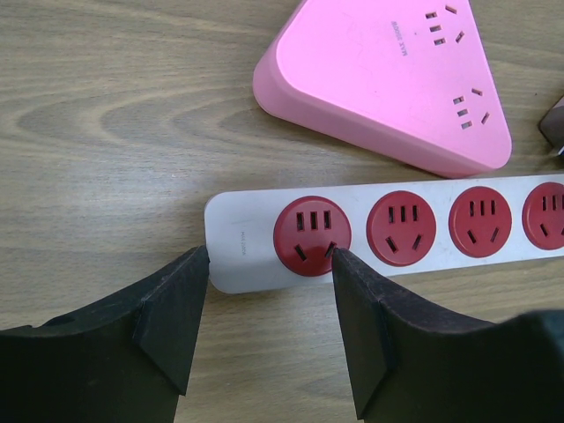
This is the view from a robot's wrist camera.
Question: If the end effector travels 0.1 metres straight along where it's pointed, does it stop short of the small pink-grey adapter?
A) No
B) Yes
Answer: A

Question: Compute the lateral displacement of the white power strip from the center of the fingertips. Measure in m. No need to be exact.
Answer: 0.01 metres to the left

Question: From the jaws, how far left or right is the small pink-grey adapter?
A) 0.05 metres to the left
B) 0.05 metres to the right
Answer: B

